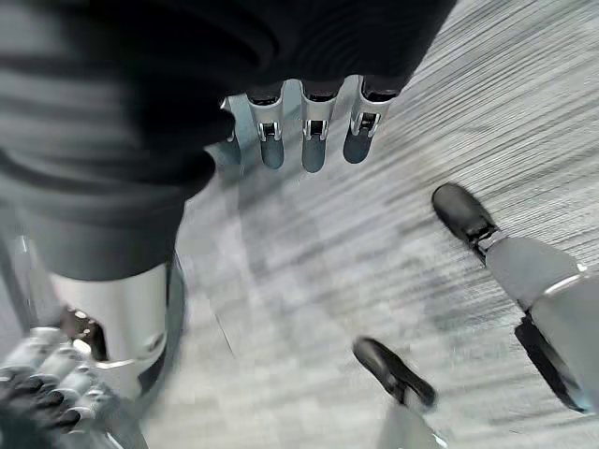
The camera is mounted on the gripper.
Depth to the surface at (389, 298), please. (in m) 0.625m
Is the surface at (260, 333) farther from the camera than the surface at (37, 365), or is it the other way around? the surface at (260, 333)
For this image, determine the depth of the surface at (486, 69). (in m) 0.500m
